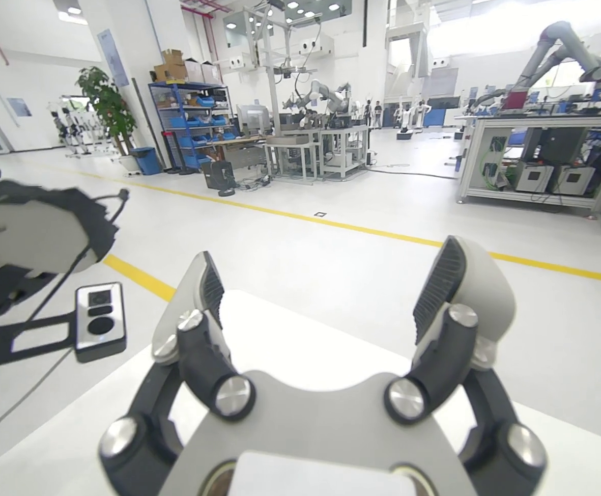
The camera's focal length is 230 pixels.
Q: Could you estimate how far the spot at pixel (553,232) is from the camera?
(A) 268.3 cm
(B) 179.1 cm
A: B
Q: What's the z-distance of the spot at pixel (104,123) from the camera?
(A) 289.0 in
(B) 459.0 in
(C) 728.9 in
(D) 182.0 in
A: D
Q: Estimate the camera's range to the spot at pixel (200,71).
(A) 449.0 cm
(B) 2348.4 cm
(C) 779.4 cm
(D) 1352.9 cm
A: A
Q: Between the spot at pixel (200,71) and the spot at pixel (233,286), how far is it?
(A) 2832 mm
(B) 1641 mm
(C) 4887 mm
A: C
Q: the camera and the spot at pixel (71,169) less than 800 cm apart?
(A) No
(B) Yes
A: B
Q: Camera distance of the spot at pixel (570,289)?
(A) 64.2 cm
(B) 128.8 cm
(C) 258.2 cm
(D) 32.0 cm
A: B
